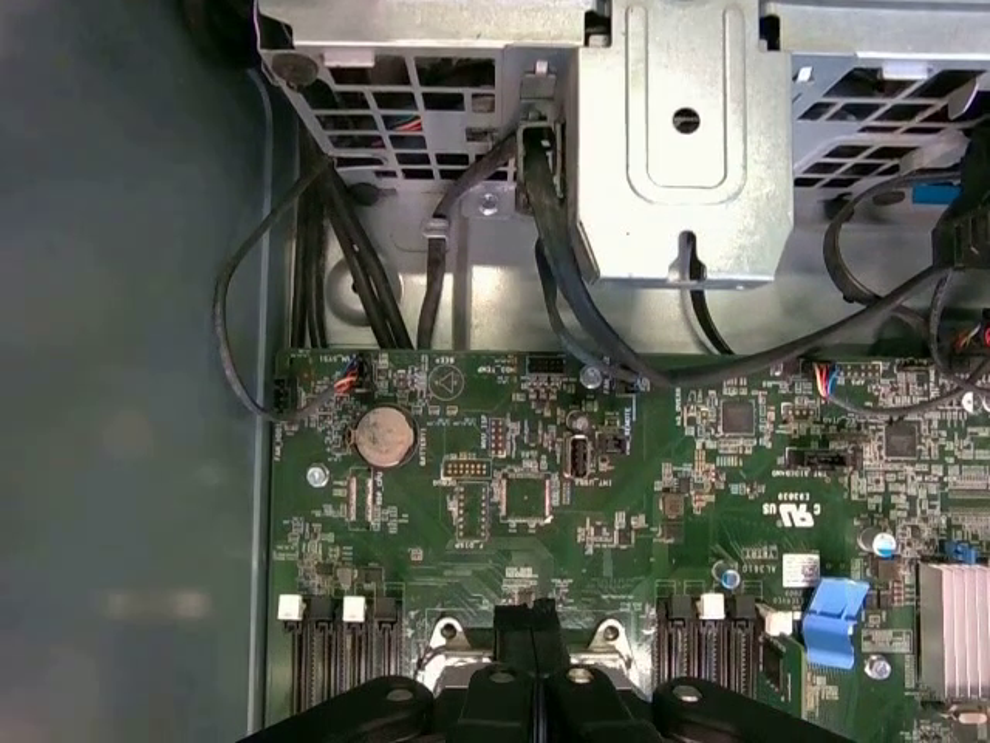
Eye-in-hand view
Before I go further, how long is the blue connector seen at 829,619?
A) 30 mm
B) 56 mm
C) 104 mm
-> A)
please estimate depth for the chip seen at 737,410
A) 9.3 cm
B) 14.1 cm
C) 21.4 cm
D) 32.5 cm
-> C)
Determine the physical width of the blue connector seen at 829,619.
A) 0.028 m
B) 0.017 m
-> B)
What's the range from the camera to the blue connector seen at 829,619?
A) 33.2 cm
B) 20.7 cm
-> B)
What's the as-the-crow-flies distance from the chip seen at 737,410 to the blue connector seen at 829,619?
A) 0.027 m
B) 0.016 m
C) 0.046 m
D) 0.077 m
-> D)
